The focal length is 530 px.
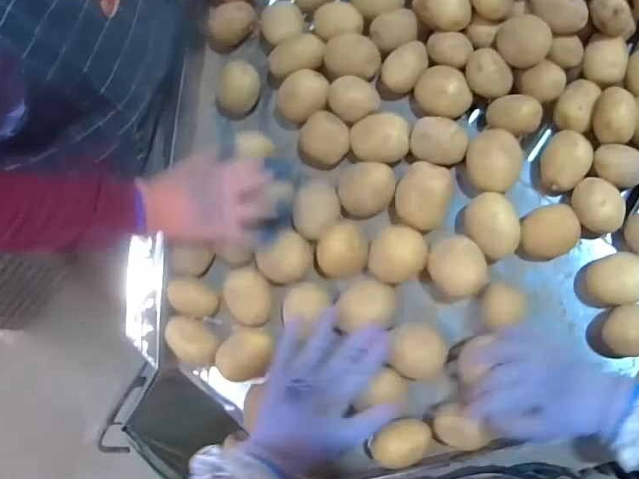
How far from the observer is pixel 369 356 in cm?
53.2

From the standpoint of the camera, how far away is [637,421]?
0.370 m

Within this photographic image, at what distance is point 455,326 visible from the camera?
22.26 inches

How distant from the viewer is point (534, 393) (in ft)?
1.418

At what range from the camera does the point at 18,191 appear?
451mm

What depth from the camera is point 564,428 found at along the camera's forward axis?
0.412 meters

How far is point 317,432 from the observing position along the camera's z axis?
48.5 centimetres

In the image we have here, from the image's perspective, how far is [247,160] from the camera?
59.0 cm

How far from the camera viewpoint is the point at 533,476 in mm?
426
